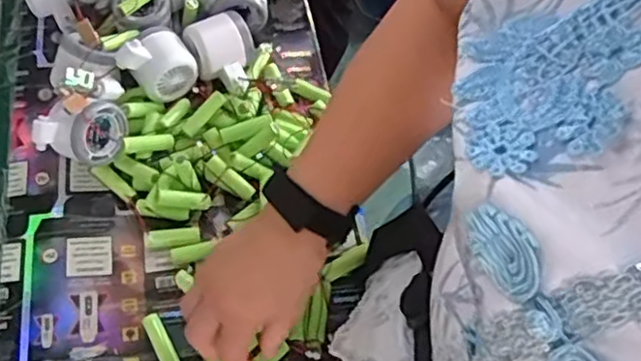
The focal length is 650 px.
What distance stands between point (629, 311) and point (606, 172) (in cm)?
4.3

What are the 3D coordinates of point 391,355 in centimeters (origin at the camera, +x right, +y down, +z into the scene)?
(3.8, 10.3, 41.7)

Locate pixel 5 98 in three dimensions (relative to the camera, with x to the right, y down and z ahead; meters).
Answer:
(-0.311, -0.080, 0.590)

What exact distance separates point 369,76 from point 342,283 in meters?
0.208

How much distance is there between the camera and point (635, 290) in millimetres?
201

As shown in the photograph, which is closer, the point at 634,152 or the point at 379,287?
the point at 634,152

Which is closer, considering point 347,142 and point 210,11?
point 347,142

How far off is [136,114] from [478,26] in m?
0.389

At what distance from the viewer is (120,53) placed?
0.564 m

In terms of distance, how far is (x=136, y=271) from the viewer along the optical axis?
0.550 metres

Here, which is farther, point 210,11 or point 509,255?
point 210,11

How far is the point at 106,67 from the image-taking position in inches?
22.21

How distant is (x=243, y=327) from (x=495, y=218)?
10.49 inches

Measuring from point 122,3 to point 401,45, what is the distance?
30.5 centimetres

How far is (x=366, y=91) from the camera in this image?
429 millimetres

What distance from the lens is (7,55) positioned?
2.004 feet

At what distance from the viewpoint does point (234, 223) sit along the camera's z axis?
1.866 feet

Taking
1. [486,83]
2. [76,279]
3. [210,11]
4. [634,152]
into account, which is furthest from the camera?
[210,11]

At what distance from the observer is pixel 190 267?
1.805 feet

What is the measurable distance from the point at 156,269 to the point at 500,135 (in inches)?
15.24

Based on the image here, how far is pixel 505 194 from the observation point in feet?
0.741

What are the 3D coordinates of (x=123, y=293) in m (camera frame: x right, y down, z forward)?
(-0.168, 0.096, 0.538)

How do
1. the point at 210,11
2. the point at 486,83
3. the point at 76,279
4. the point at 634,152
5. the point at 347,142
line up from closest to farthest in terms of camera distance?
1. the point at 634,152
2. the point at 486,83
3. the point at 347,142
4. the point at 76,279
5. the point at 210,11
